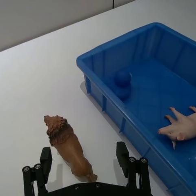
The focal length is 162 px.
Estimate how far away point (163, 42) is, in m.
0.293
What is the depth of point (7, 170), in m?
0.227
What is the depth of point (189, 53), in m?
0.259
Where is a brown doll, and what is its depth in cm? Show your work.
Location: (68, 147)
Opposite edges: (59, 154), (80, 143)
Apparent span = sqrt((80 - 59)^2 + (154 - 143)^2) = 24 px
Real span ≈ 2.7 cm
Depth = focal length * real span / apparent span = 162 * 2.7 / 24 = 18.2 cm
